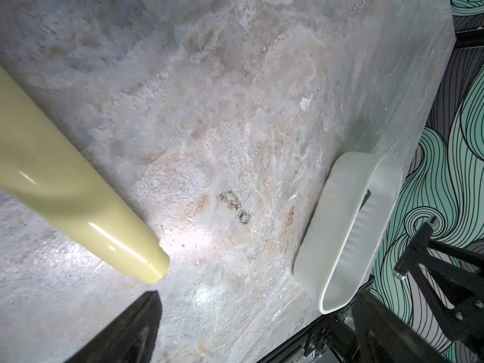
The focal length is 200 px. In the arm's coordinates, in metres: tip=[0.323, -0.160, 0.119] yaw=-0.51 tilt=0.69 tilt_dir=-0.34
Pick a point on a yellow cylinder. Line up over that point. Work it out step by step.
Yellow cylinder: pixel (21, 153)
Spot straight below the gripper: (174, 210)
Error right in the image: about -0.068 m
Error up in the image: about 0.063 m
Image right, in the arm's axes = (cos(yaw), sin(yaw)) = (cos(-0.51), sin(-0.51)) = (0.873, -0.488)
Image up, in the arm's axes = (-sin(yaw), cos(yaw)) = (0.488, 0.873)
Move = error right * image right + error up * image up = -0.068 * (0.873, -0.488) + 0.063 * (0.488, 0.873) = (-0.029, 0.088) m
Target = tip + move = (0.323, -0.160) + (-0.029, 0.088) = (0.294, -0.072) m
Length of the move = sqrt((-0.029)^2 + 0.088^2) = 0.093 m
Lined up to begin with (within 0.02 m)? 0.093 >= 0.02, so no
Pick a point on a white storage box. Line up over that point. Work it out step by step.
White storage box: pixel (338, 251)
Spot straight below the gripper: (174, 210)
Error right in the image: about 0.182 m
Error up in the image: about -0.093 m
Image right, in the arm's axes = (cos(yaw), sin(yaw)) = (cos(-0.51), sin(-0.51)) = (0.873, -0.488)
Image up, in the arm's axes = (-sin(yaw), cos(yaw)) = (0.488, 0.873)
Move = error right * image right + error up * image up = 0.182 * (0.873, -0.488) + (-0.093) * (0.488, 0.873) = (0.114, -0.170) m
Target = tip + move = (0.323, -0.160) + (0.114, -0.170) = (0.437, -0.330) m
Length of the move = sqrt(0.114^2 + (-0.170)^2) = 0.205 m
Lined up to begin with (within 0.02 m)? 0.205 >= 0.02, so no
